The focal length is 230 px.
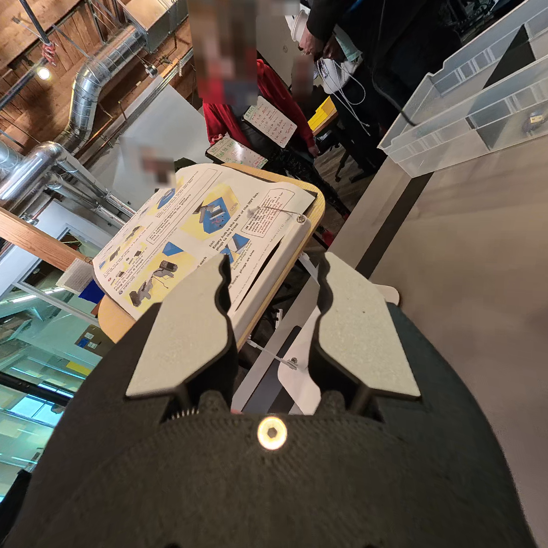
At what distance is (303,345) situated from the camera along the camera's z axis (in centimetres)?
42.5

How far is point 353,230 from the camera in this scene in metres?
0.545

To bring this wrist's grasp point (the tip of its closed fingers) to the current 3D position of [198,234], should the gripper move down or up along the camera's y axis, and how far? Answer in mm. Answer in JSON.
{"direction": "up", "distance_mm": 51}

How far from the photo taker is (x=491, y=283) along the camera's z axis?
248 mm

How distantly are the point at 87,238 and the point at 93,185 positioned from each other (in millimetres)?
736

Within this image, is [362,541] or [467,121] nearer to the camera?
[362,541]

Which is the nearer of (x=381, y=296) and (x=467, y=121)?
(x=381, y=296)

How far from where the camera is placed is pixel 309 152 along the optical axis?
180.1cm

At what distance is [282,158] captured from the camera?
176.3 cm

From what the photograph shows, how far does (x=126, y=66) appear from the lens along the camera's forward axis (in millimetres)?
3074

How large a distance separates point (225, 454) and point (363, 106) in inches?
76.30

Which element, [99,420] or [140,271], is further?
[140,271]

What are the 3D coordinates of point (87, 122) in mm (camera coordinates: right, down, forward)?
(-2144, -1741, 2639)

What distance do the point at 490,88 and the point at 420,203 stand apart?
0.542 feet

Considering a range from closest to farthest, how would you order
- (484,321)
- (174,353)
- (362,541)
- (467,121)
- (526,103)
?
(362,541)
(174,353)
(484,321)
(526,103)
(467,121)

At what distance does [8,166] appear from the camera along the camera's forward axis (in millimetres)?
2122

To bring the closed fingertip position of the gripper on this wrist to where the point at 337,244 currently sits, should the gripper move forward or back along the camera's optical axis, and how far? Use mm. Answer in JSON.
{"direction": "forward", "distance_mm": 422}

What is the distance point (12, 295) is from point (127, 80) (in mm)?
3573

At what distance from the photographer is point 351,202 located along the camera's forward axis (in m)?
2.414

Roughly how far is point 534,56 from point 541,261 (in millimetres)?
378

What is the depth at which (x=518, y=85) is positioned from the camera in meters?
0.269

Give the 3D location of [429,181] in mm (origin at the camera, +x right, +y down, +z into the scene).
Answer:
(291, -173, 430)

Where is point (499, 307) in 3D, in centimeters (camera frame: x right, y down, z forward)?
(22.6, 3.4, 23.0)

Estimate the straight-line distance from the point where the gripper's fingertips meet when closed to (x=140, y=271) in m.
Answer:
0.294

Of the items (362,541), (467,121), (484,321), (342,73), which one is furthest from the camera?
(342,73)

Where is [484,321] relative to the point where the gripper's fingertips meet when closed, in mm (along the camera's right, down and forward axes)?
(213, 59, 90)
